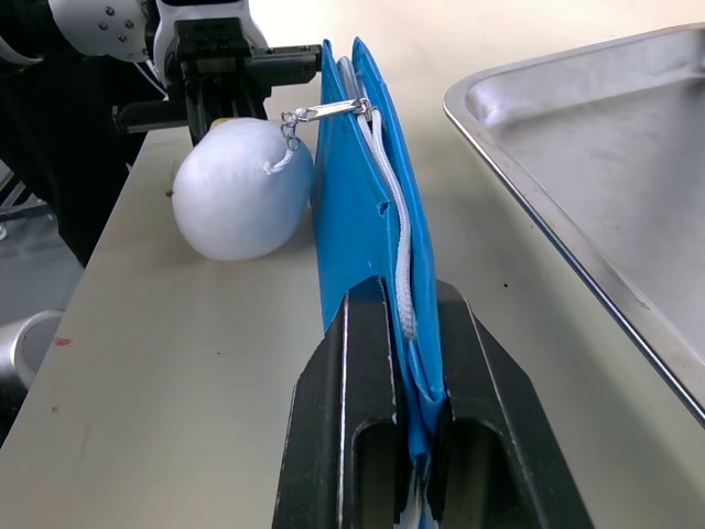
1. please estimate depth for point (185,377)
Roughly is fine. Tell me briefly.
Estimated at 0.16 m.
2. camera to point (75,313) distance pls
Roughly is fine. Tell me briefly.
About 0.19 m from the camera.
3. Next, the distance between point (681,260) and point (378,179). Roughly is fine. Tell me briefly.
Just about 0.14 m.
4. Let me check the distance from point (159,263) to point (403,393). Roughly is fine. Tell me briefly.
Estimated: 0.18 m.
